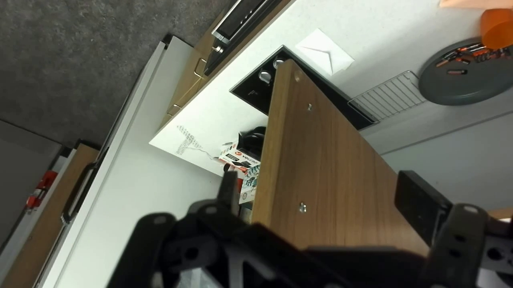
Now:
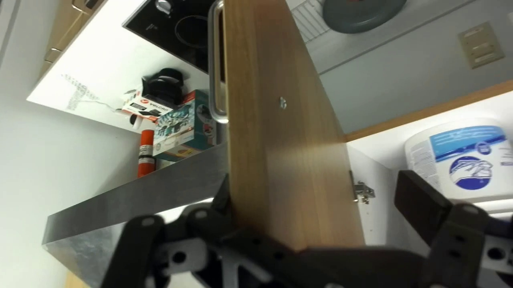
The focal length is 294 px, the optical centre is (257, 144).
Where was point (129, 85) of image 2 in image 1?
[227, 138]
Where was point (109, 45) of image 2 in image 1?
[217, 105]
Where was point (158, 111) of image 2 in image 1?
[248, 163]
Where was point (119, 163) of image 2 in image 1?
hidden
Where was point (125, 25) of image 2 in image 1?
[231, 91]
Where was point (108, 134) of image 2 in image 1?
[203, 178]
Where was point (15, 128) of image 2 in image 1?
[136, 165]
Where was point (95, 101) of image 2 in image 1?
[199, 149]
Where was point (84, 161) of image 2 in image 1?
[181, 199]
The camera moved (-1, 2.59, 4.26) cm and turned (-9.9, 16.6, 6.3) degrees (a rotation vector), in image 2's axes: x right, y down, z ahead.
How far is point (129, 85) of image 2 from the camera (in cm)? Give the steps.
Match in image 1: (227, 138)
Lens distortion: small
With the camera's turn undone = (227, 138) rotated by (9.9, -16.6, -6.3) degrees = (131, 92)
Parallax in y = 92 - 85 = 7 px, too small to triangulate
Estimated depth: about 125.0 cm
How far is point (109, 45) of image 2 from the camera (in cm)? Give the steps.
Match in image 1: (217, 105)
Lens distortion: small
With the camera's turn undone = (217, 105) rotated by (9.9, -16.6, -6.3) degrees = (112, 56)
Parallax in y = 56 - 45 = 11 px
Pixels from centre = 56 - 144 = -88 px
Depth = (focal length * move down - pixels from centre * move ahead) / parallax = (294 * 2.59 - (-88) * 4.26) / 11 = (761.46 - (-374.88)) / 11 = 1136.34 / 11 = 103.3 cm
